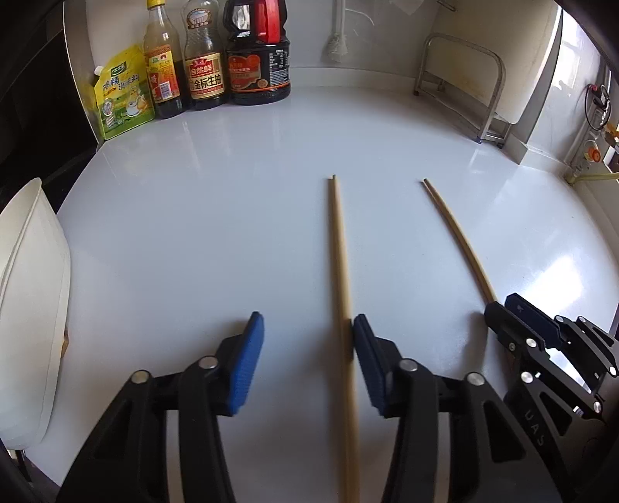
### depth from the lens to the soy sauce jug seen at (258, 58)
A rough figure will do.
~0.24m

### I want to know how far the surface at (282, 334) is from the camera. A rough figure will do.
~0.13m

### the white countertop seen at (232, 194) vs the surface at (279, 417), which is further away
the white countertop seen at (232, 194)

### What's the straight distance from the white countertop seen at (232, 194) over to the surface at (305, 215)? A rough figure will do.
~0.07m

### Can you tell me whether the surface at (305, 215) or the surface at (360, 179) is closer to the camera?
the surface at (305, 215)

